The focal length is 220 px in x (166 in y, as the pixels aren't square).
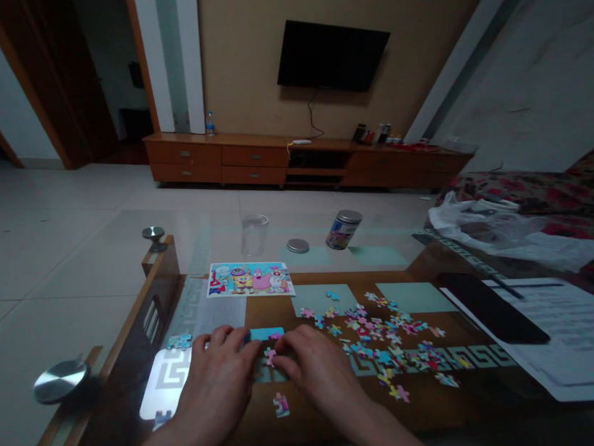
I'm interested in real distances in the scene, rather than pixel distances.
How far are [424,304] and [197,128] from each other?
1860mm

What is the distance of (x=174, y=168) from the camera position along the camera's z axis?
1398 mm

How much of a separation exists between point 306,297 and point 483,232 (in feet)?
1.776

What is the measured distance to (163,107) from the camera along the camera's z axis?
4.684 feet

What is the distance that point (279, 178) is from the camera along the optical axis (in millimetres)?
1662

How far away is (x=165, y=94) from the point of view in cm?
138.3

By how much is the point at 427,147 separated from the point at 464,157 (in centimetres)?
33.9

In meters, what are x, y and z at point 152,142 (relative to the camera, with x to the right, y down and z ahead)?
(-0.888, -0.656, 1.244)

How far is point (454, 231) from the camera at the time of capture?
0.705m

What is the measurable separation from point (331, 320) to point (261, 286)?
137 millimetres

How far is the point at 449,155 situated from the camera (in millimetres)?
2010

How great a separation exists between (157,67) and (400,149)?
1.844 metres

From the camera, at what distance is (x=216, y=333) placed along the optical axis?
0.894 ft

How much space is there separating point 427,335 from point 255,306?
0.476m

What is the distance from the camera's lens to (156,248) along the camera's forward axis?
0.558 m

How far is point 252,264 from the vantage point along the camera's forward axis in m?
0.458

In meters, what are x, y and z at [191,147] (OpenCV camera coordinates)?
(-0.681, -0.640, 1.339)

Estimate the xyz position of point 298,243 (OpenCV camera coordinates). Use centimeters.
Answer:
(0.0, 6.6, 55.1)
